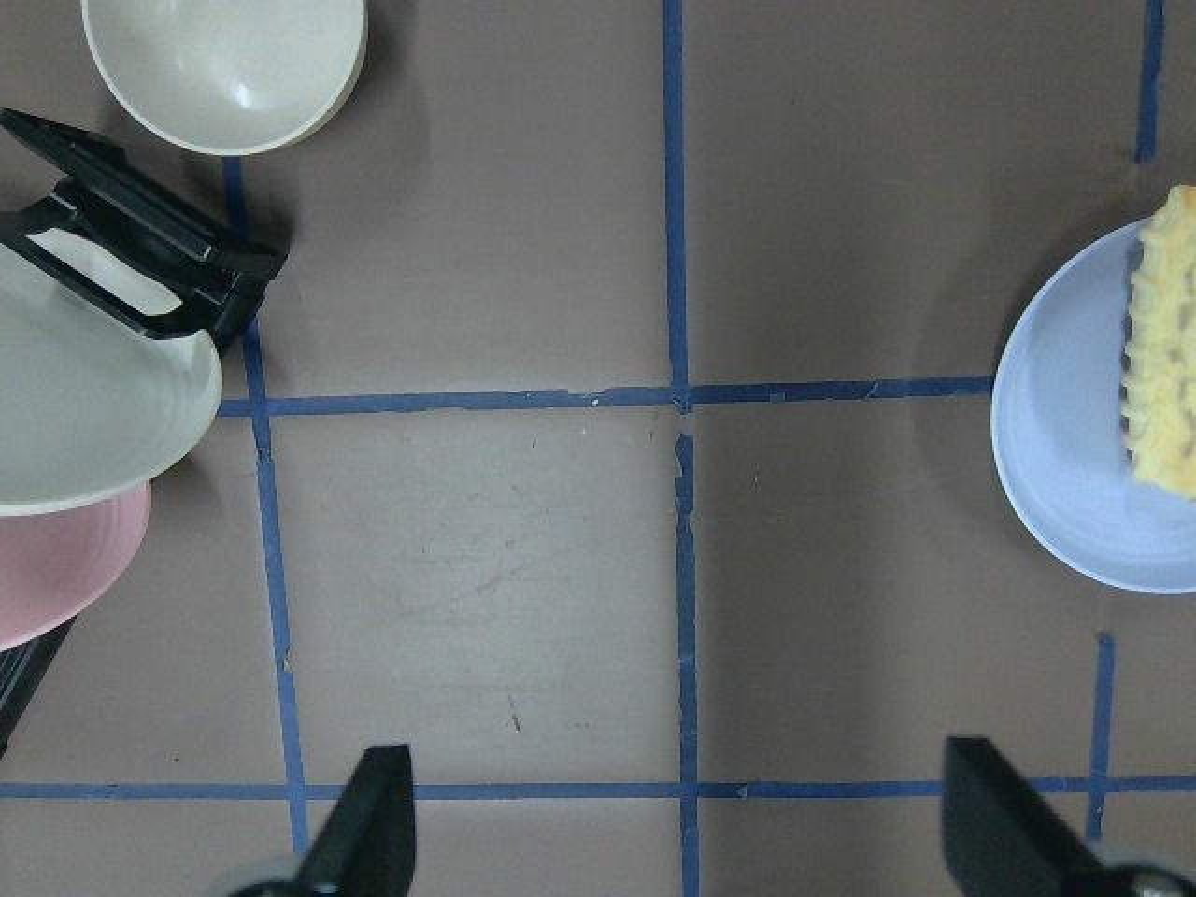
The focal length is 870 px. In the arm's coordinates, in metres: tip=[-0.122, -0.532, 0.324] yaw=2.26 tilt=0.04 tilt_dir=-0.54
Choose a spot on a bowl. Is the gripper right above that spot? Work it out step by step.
Bowl: pixel (221, 75)
Spot straight below the gripper: (651, 478)
Offset right in the picture ~ -0.224 m
Offset up in the picture ~ 0.222 m
Picture right, in the arm's axes = (cos(yaw), sin(yaw)) = (cos(2.26), sin(2.26)) = (-0.636, 0.772)
Picture up, in the arm's axes = (-sin(yaw), cos(yaw)) = (-0.772, -0.636)
Move = offset right * picture right + offset up * picture up = -0.224 * (-0.636, 0.772) + 0.222 * (-0.772, -0.636) = (-0.029, -0.314) m
Goal = tip + move = (-0.122, -0.532) + (-0.029, -0.314) = (-0.151, -0.846) m
Length of the move = sqrt((-0.029)**2 + (-0.314)**2) = 0.315 m
Lined up (within 0.02 m)? 0.315 >= 0.02, so no
